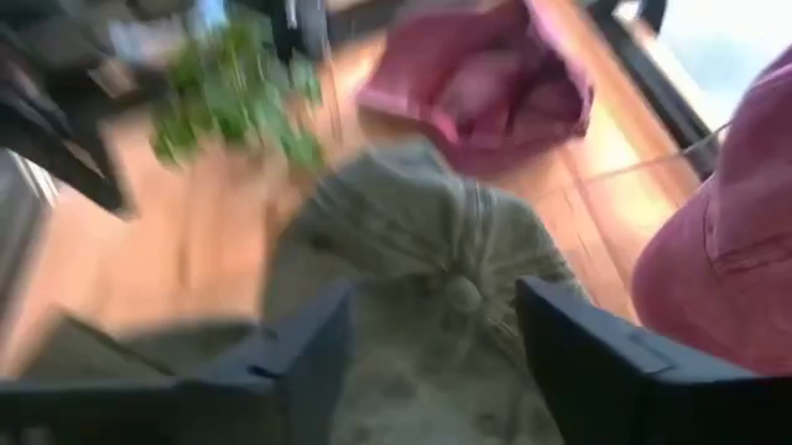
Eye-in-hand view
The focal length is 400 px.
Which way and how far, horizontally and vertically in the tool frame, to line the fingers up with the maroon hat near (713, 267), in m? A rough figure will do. Right by 0.17 m, then down by 0.05 m.
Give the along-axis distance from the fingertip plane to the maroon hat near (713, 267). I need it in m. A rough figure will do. 0.11 m.
